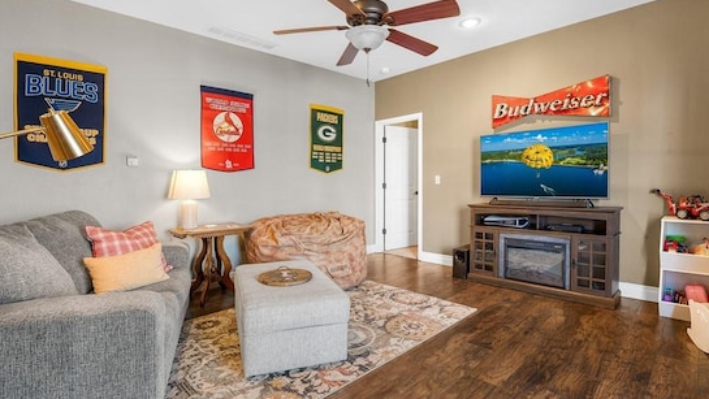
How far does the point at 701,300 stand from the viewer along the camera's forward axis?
2.64 m

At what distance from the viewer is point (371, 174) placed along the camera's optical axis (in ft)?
17.8

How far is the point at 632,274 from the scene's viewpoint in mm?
3223

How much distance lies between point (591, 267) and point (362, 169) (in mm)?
3143

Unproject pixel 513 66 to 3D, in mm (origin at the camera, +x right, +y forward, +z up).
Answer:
(1795, 3907, 1501)

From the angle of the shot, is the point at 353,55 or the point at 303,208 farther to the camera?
the point at 303,208

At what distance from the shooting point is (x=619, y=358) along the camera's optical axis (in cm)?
219

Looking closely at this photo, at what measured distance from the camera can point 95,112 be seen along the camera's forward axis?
10.4 ft

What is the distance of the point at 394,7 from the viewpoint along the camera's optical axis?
3.09 m

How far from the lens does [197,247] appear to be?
3.78 m

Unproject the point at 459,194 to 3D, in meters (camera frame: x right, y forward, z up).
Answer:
(1.35, 4.48, 0.07)

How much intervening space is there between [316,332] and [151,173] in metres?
2.45

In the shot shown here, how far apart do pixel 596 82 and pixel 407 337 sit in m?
2.97

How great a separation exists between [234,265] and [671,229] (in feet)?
13.9

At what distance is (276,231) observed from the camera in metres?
3.56

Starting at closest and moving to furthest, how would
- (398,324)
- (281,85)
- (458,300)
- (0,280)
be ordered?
(0,280) < (398,324) < (458,300) < (281,85)

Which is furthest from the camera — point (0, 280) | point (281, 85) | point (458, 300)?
point (281, 85)

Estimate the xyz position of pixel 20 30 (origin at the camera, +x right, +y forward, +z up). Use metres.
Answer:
(-2.63, 2.84, 1.33)

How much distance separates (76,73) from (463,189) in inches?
162

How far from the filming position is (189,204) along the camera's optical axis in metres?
3.50

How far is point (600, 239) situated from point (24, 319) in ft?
12.5

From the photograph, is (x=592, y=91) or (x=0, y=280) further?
(x=592, y=91)

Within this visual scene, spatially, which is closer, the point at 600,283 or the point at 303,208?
the point at 600,283
